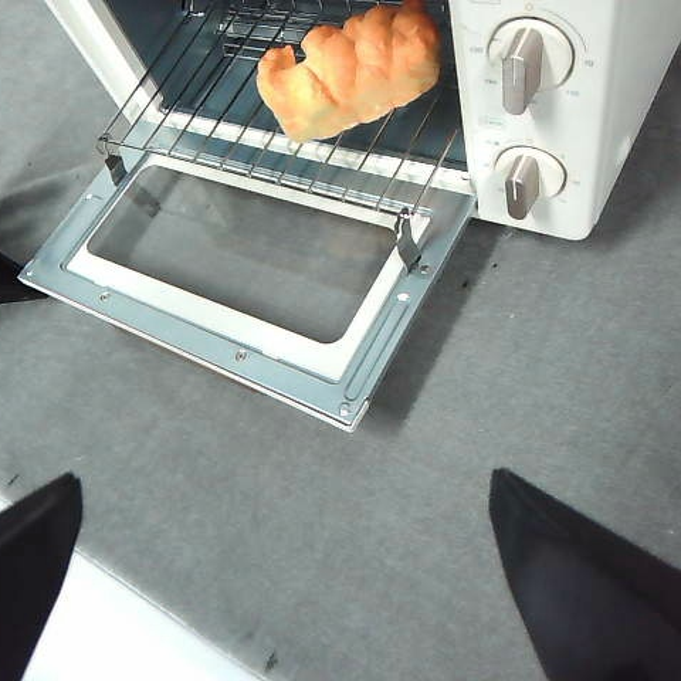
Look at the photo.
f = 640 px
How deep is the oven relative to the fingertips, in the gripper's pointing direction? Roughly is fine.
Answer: 14 inches.
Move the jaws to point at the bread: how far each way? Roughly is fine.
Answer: Right by 2 inches, then up by 3 inches.
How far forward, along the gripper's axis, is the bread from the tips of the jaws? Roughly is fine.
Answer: 11 inches.
